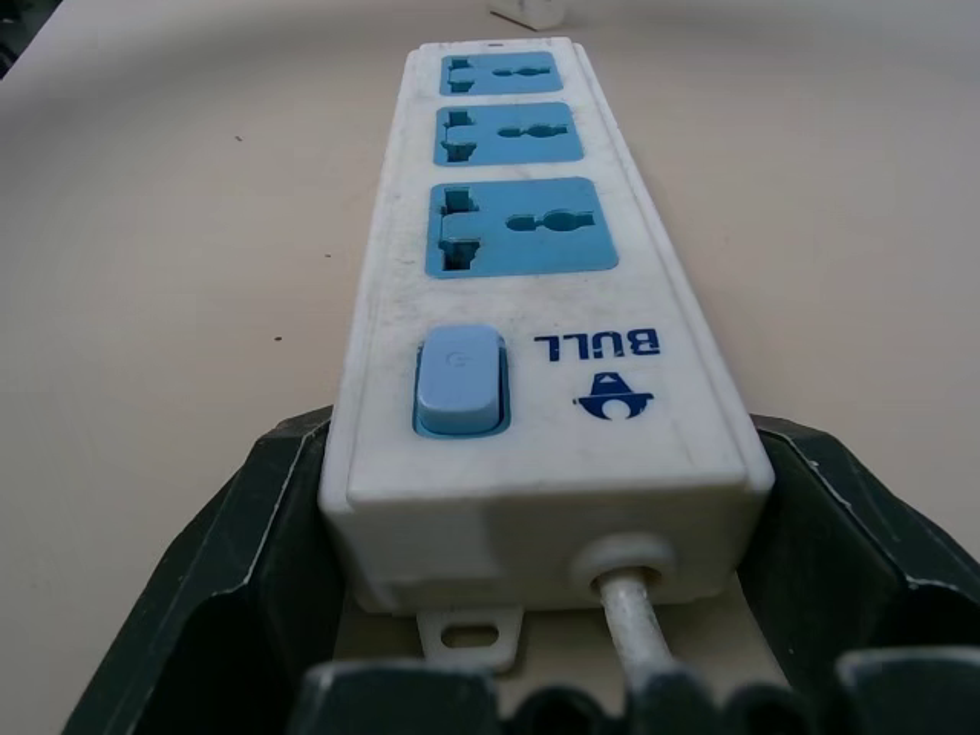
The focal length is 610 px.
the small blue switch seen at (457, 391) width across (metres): 0.011
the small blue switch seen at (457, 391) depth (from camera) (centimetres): 7.7
